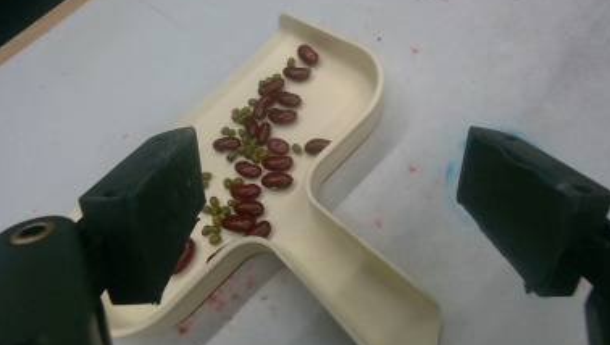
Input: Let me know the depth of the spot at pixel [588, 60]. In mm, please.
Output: 153 millimetres.
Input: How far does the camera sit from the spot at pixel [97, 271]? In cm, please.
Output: I'd estimate 6.8 centimetres.
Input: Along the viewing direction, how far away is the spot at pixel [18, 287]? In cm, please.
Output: 5.4 centimetres, roughly.
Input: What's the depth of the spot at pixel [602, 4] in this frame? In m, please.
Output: Its depth is about 0.165 metres.
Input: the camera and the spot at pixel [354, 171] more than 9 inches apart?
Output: No
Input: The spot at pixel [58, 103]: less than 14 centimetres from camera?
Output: No
